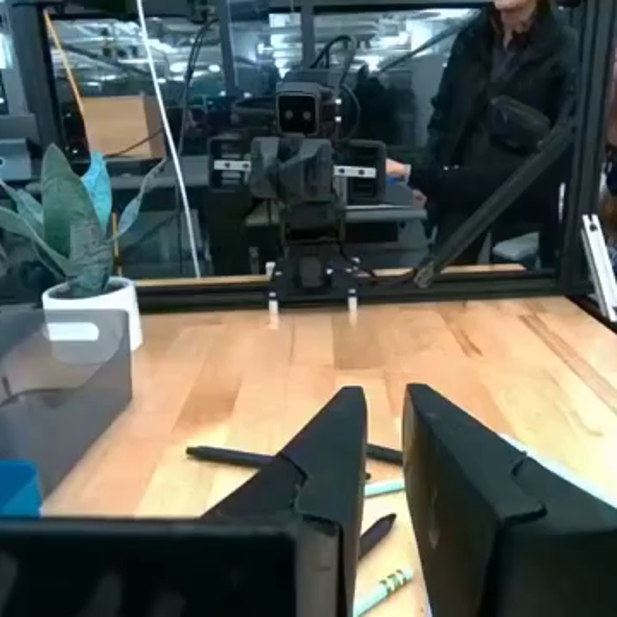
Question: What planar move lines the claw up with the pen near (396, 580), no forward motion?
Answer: Right by 23 millimeters, down by 187 millimeters.

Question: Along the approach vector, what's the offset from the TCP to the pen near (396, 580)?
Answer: About 140 millimeters.

